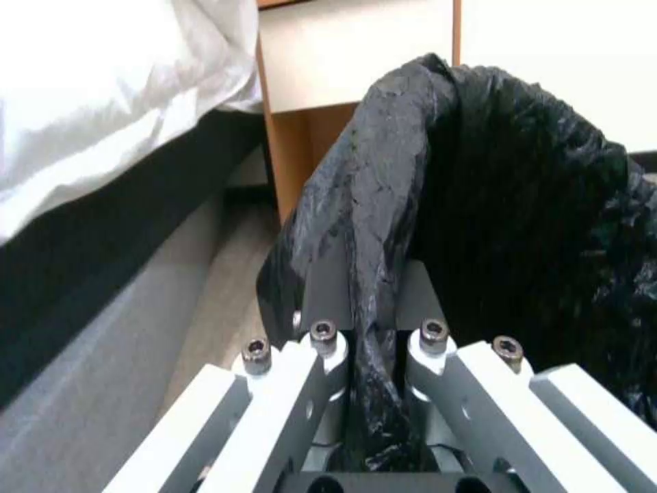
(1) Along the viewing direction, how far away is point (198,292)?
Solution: 77 cm or so.
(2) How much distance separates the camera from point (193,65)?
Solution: 49 cm or so.
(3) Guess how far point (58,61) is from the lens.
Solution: 30 cm from the camera.
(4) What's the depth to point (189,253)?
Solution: 72 cm from the camera.
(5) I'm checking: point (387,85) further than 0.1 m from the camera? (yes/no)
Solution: Yes
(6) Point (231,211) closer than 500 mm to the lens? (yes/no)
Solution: No
